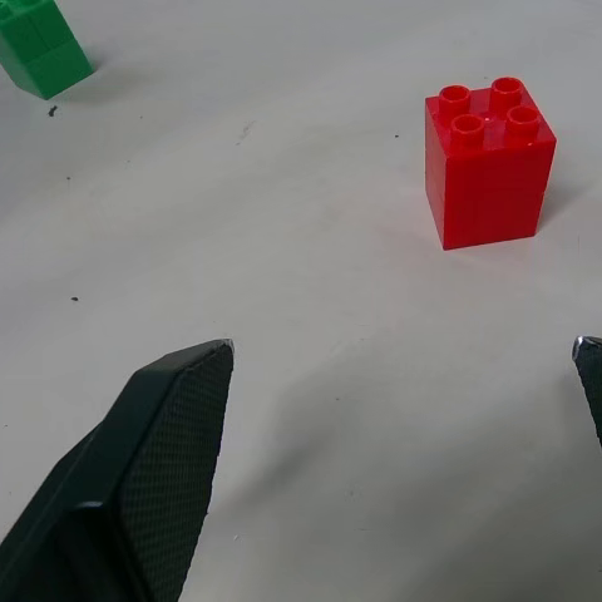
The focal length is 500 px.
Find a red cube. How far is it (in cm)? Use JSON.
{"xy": [489, 162], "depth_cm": 13.6}
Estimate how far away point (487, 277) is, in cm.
15.1
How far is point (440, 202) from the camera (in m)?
0.151
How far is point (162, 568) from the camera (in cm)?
6.5
